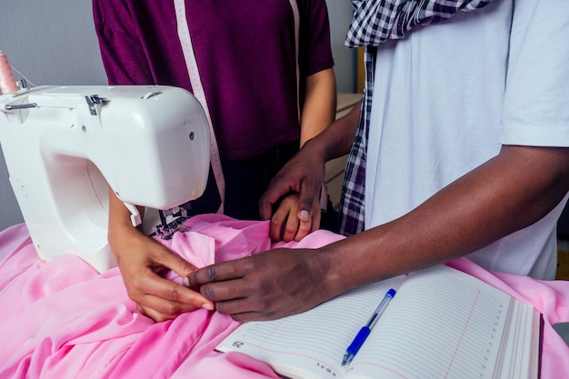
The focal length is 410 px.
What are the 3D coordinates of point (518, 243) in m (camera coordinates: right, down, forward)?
(0.40, 0.09, 0.69)

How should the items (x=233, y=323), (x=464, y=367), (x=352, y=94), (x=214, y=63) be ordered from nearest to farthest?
(x=464, y=367) → (x=233, y=323) → (x=214, y=63) → (x=352, y=94)

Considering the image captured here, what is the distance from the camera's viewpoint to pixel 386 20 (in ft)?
2.29

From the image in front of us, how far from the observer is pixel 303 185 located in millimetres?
889

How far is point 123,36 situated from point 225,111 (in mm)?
263

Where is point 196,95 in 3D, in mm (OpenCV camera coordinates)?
(-199, -212, 931)

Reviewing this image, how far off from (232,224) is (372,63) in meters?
0.43

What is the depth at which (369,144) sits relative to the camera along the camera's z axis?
881 mm

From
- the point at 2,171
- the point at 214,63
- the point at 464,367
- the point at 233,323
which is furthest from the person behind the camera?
the point at 2,171

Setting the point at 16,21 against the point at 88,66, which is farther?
the point at 88,66

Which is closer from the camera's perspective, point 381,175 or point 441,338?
point 441,338

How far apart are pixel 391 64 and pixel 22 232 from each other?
90 centimetres

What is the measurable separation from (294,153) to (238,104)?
0.77ft

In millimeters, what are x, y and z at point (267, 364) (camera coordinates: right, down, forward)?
(-20, 210, 491)

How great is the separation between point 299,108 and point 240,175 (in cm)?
26

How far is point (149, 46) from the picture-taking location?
88 cm

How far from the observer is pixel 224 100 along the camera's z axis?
0.96 metres

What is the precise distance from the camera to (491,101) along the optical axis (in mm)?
635

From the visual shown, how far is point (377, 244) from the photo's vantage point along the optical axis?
574 millimetres

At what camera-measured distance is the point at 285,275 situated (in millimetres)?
562

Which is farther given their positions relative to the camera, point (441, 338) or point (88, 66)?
point (88, 66)

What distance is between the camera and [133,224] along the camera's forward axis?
727 millimetres

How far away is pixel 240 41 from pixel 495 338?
76cm
